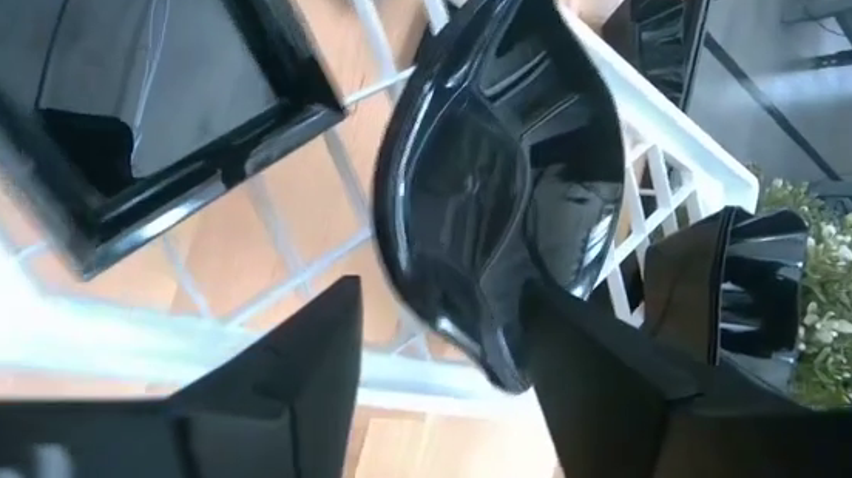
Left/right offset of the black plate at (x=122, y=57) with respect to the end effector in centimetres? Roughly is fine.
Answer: Left by 6 centimeters
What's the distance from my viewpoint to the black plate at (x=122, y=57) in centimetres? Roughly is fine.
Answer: 10 centimeters
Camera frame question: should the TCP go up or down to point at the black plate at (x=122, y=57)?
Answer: Up
